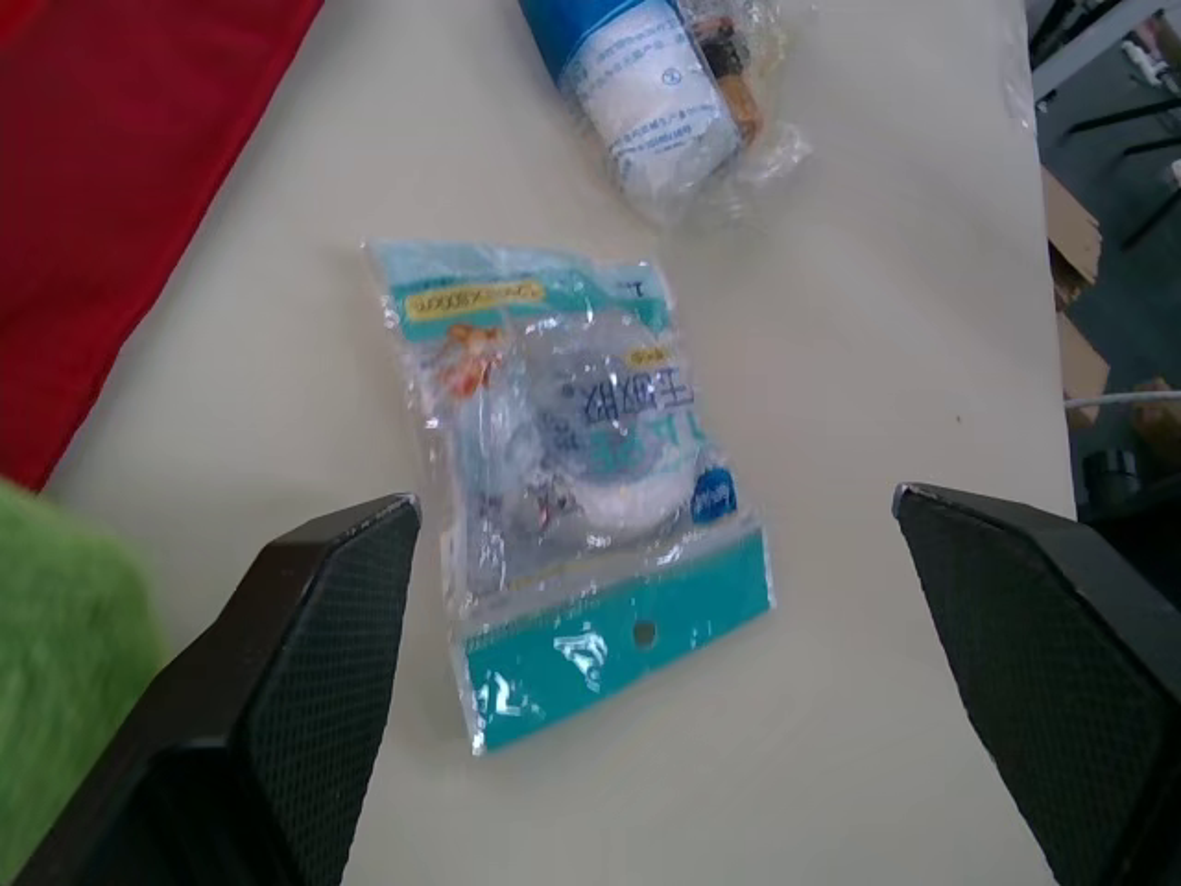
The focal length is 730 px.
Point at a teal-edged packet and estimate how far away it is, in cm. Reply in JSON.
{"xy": [604, 549], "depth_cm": 14.4}
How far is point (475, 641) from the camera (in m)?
0.126
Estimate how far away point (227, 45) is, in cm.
14.4
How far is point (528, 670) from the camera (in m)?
0.132
